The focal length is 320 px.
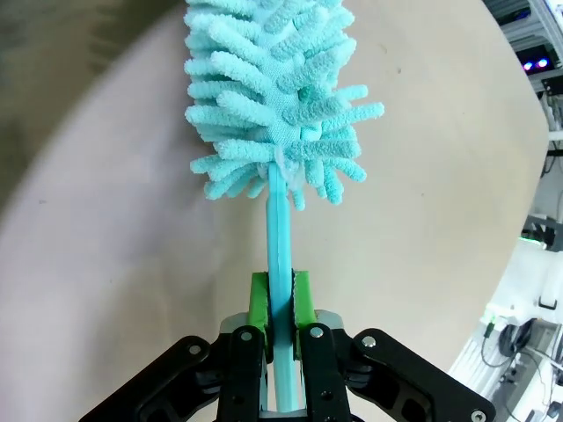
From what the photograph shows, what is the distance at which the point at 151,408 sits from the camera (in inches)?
2.98

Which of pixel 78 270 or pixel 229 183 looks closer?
pixel 229 183

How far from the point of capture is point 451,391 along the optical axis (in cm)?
7.5

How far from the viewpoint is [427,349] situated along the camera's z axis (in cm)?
27.1

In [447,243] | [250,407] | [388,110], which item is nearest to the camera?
[250,407]

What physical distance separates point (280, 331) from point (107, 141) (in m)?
0.141

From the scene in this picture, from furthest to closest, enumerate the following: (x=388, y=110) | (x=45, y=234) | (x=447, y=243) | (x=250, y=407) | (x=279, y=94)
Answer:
(x=447, y=243), (x=388, y=110), (x=45, y=234), (x=279, y=94), (x=250, y=407)

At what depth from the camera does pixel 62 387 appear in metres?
0.157

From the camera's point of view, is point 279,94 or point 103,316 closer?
point 279,94

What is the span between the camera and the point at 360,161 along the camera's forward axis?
0.225 metres

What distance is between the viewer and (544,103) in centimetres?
170.1

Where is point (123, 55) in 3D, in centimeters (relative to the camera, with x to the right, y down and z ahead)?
(-9.7, -9.8, 16.2)

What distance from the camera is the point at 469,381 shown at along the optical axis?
1.756ft

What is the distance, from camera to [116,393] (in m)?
0.075

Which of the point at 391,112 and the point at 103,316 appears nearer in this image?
the point at 103,316

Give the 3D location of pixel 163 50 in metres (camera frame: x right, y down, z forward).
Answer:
(-0.074, -0.102, 0.170)

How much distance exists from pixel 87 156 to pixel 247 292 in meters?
0.131

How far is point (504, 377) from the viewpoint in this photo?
58.4cm

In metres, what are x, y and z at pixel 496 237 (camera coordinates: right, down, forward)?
(0.239, 0.025, 0.300)

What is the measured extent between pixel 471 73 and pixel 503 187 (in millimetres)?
132

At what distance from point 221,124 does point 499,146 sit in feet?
1.056

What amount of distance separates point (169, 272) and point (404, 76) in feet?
0.767

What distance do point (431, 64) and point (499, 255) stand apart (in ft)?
0.731
